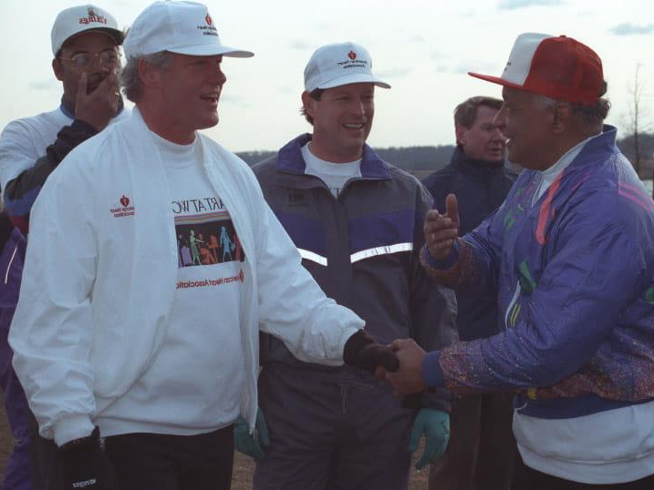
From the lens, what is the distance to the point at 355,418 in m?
3.73

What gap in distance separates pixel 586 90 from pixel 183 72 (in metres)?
1.41

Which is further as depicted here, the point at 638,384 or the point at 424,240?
the point at 424,240

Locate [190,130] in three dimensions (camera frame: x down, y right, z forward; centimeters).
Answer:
(-39, -46, 308)

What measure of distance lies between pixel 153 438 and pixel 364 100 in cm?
191

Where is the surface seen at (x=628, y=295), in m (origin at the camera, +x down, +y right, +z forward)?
(0.16, 0.96, 2.94)

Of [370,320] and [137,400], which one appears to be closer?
[137,400]

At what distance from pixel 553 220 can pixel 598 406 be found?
2.10ft

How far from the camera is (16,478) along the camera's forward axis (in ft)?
14.2

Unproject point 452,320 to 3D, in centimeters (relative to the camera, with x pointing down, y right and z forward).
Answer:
(33, 55, 403)

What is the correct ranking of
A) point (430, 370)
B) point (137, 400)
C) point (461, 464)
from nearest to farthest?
1. point (137, 400)
2. point (430, 370)
3. point (461, 464)

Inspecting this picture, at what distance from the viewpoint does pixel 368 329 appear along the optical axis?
3.79 metres

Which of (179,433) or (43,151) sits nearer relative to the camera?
(179,433)

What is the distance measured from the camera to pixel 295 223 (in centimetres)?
388

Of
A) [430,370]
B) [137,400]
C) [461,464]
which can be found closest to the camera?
[137,400]

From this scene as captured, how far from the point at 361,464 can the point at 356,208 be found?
1.07 meters

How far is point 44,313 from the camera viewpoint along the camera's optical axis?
2.61 metres

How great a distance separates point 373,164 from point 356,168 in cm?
8

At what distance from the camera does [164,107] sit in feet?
9.94

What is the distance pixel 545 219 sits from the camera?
3152mm

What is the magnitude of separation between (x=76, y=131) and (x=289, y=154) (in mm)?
982

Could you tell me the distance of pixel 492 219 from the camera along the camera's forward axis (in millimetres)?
3915

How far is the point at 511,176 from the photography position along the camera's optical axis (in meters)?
5.60
